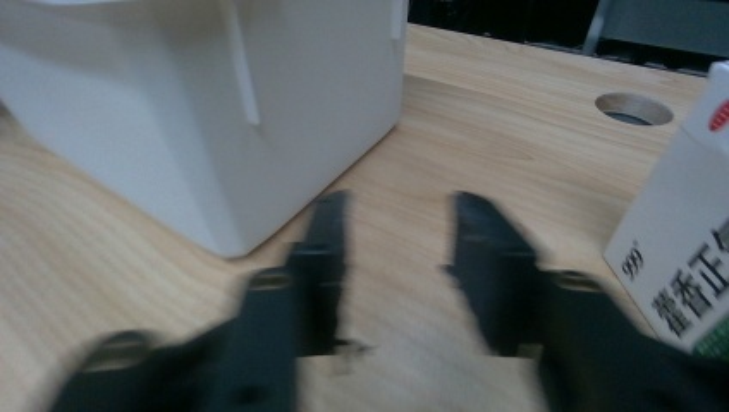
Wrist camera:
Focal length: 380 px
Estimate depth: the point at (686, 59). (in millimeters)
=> 1367
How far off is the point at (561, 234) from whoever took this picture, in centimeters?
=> 18.5
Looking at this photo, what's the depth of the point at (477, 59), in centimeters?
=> 34.7
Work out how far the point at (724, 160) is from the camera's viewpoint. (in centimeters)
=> 11.1
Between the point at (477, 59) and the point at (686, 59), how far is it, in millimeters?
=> 1541
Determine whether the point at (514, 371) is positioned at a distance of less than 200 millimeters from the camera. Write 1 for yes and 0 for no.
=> 1
